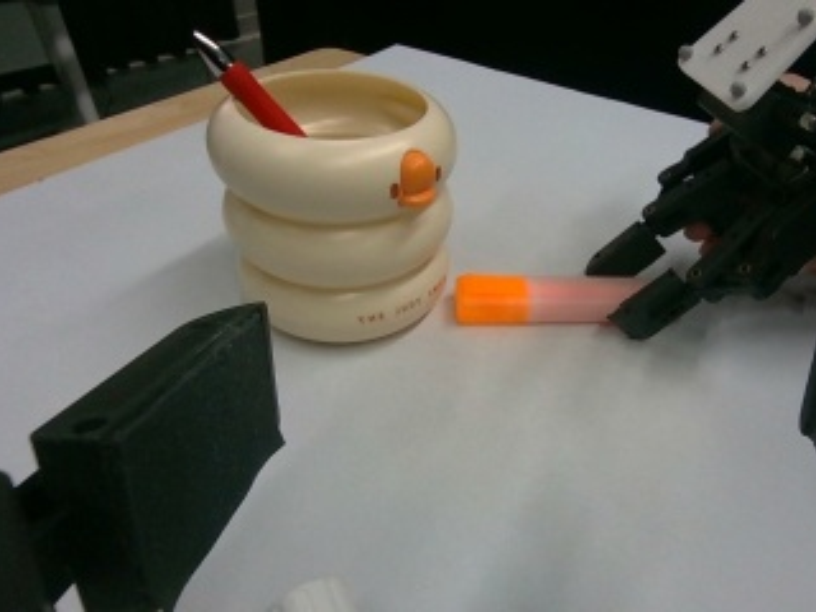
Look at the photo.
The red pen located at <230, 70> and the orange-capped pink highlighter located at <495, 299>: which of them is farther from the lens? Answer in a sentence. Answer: Of the red pen located at <230, 70> and the orange-capped pink highlighter located at <495, 299>, the more distant from the viewpoint is the orange-capped pink highlighter.
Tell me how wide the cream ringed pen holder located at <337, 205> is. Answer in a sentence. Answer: Width-wise, the cream ringed pen holder located at <337, 205> comes in at 97 millimeters.
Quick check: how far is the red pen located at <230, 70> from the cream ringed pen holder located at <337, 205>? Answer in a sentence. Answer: From the red pen located at <230, 70> to the cream ringed pen holder located at <337, 205> it is 72 millimeters.
